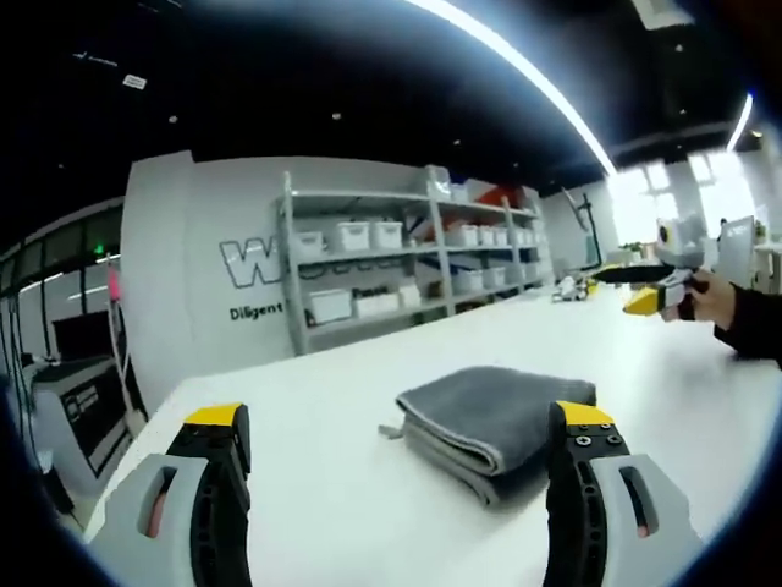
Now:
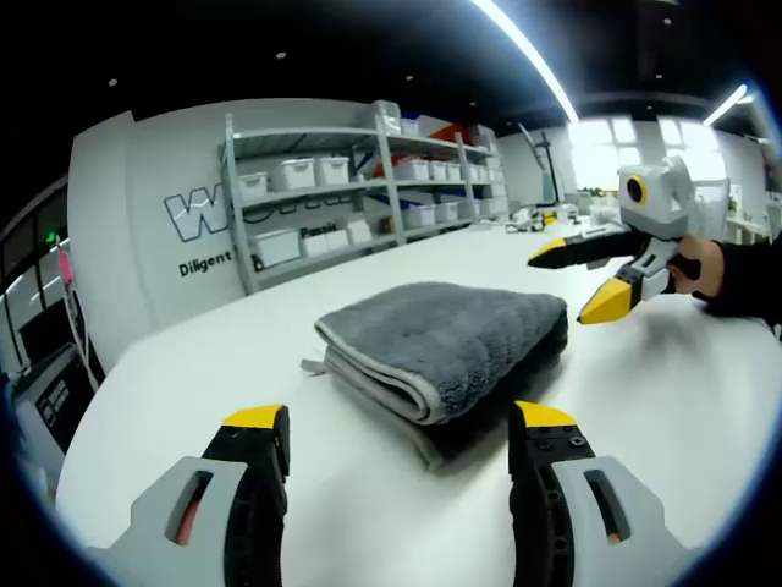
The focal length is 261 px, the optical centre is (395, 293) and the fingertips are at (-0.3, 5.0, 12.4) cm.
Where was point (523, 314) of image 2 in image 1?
[563, 398]
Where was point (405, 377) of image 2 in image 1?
[478, 444]
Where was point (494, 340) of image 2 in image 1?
[541, 420]
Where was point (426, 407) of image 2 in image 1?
[493, 467]
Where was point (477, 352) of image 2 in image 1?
[528, 425]
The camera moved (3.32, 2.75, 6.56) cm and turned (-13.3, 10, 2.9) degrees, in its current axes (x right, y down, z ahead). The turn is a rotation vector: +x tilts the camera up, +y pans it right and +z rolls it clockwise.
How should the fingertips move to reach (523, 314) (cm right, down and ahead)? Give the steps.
In image 1: (563, 398)
Lens distortion: too large to triangulate
Depth ≈ 18.6 cm
Right of the camera ≈ 10.0 cm
Down from the camera ≈ 1.7 cm
From the fingertips = (right, down, depth) − fingertips = (10.0, 1.7, 18.6) − (-0.3, 5.0, 12.4) = (10.3, -3.3, 6.2) cm
Between the fingers? no
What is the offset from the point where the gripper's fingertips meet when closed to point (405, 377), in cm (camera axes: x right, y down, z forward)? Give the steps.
In image 1: (478, 444)
Lens distortion: too large to triangulate
Depth ≈ 14.2 cm
Right of the camera ≈ 0.5 cm
Down from the camera ≈ 4.8 cm
From the fingertips = (right, down, depth) − fingertips = (0.5, 4.8, 14.2) − (-0.3, 5.0, 12.4) = (0.8, -0.2, 1.8) cm
Between the fingers? no
